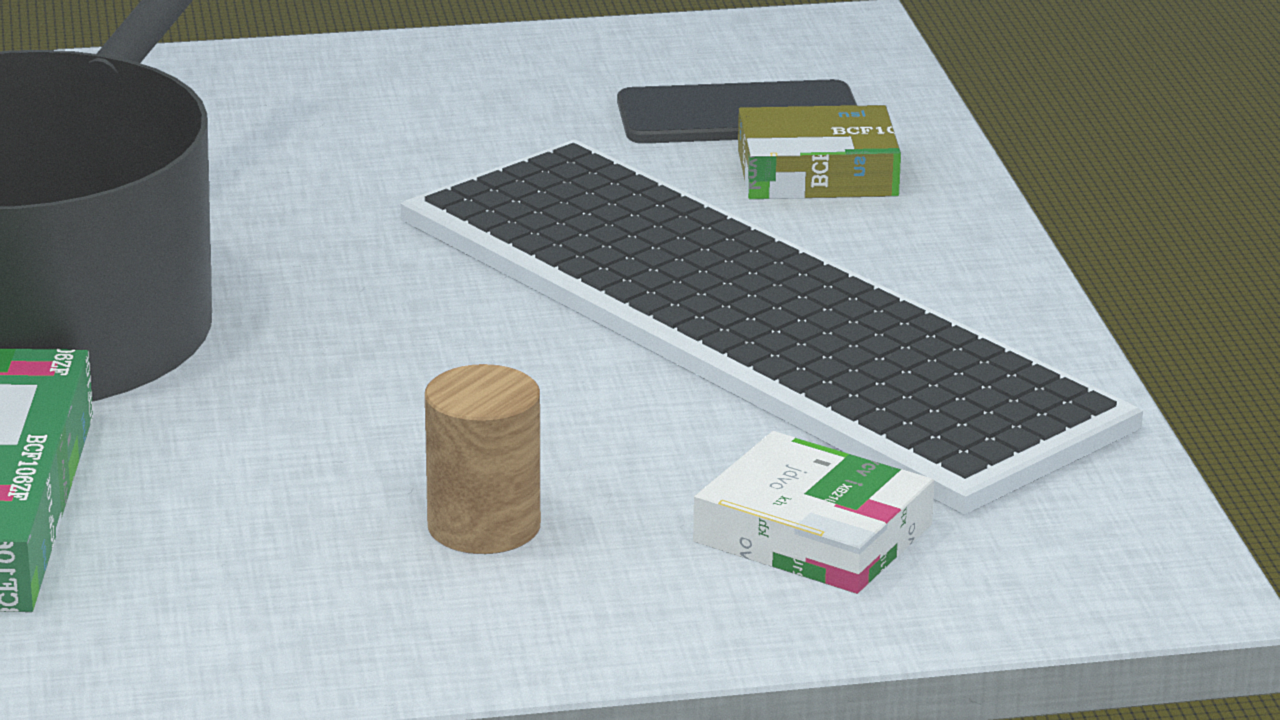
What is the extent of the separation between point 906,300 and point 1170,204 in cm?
172.1

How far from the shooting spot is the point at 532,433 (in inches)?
65.88

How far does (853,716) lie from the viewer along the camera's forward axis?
1.60m

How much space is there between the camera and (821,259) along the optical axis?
1.94 meters

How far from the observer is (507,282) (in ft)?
6.37

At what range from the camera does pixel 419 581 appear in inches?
65.63

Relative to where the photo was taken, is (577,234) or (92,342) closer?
(92,342)

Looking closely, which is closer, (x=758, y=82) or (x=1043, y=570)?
(x=1043, y=570)

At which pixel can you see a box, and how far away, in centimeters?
(813, 511), 167.6 centimeters

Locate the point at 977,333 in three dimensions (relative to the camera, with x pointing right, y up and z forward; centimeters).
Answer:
(17.6, 1.4, 186.3)

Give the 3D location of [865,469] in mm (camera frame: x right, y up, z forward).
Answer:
(108, -53, 1711)

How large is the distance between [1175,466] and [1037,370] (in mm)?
94

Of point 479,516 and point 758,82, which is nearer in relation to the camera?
point 479,516

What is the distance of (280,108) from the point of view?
2144 mm

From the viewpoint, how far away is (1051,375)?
71.52 inches

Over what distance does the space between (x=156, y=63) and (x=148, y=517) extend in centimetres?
55.3

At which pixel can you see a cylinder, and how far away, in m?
(483, 458), 1.663 m

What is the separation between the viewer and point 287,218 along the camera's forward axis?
79.12 inches

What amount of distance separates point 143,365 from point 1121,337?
1642 millimetres
